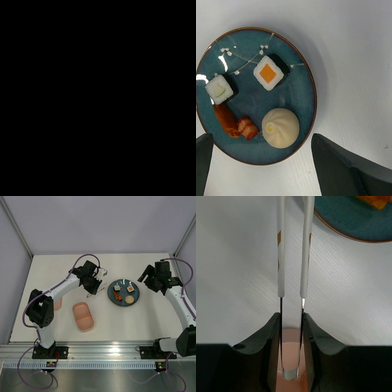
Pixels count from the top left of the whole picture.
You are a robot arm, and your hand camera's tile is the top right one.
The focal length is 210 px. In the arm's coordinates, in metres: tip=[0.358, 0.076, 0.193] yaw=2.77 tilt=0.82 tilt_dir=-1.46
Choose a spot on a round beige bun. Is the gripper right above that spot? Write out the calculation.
Round beige bun: at (279, 128)
Where the gripper would land: (313, 108)
Error right in the picture ~ -0.041 m
Error up in the picture ~ -0.027 m
Picture right, in the arm's axes = (cos(yaw), sin(yaw)) = (cos(2.77), sin(2.77)) = (-0.932, 0.363)
Picture up, in the arm's axes = (-sin(yaw), cos(yaw)) = (-0.363, -0.932)
Move = error right * picture right + error up * picture up = -0.041 * (-0.932, 0.363) + (-0.027) * (-0.363, -0.932) = (0.048, 0.010) m
New position = tip + move = (0.358, 0.076) + (0.048, 0.010) = (0.406, 0.086) m
Length of the move = sqrt(0.048**2 + 0.010**2) = 0.049 m
Lined up (within 0.02 m)? 0.049 >= 0.02, so no
